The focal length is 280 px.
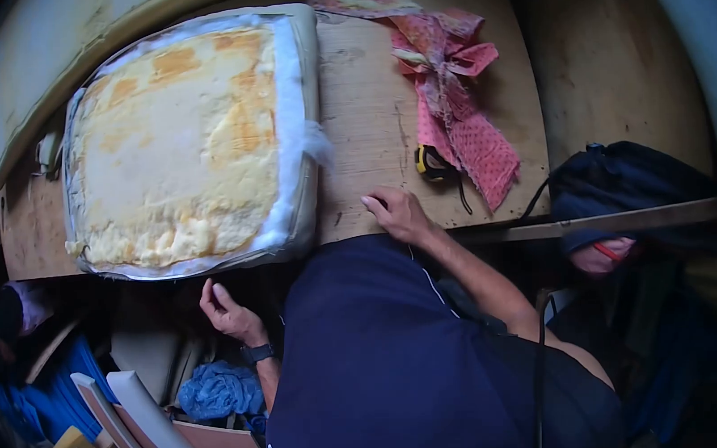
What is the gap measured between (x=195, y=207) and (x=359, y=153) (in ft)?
1.102

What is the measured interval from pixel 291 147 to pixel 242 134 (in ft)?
0.286

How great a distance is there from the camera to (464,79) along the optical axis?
0.487 meters

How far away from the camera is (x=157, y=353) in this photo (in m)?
1.236

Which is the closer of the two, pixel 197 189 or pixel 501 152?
pixel 197 189

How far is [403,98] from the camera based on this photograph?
0.540 m

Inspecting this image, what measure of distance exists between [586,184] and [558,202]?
99mm

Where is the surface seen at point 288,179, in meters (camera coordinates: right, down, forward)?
(-0.113, -0.072, 0.427)

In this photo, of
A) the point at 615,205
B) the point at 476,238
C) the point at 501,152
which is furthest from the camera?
the point at 476,238

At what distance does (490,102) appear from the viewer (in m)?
0.593

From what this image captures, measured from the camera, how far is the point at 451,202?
58.0 cm

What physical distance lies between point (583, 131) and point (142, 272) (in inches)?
43.76

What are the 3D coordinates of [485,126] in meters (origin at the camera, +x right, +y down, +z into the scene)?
(0.284, -0.222, 0.545)

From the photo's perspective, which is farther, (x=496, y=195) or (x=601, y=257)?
(x=496, y=195)

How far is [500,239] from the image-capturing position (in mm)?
669

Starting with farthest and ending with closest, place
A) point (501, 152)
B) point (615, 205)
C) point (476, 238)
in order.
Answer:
point (476, 238)
point (501, 152)
point (615, 205)

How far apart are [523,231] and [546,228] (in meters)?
0.081

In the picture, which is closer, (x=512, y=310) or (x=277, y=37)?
(x=512, y=310)

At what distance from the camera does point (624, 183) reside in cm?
33.2

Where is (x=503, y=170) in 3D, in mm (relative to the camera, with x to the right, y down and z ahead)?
(332, -126, 559)

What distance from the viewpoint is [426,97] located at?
0.521 metres

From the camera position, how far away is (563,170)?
19.08 inches

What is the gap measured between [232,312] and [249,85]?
384 mm
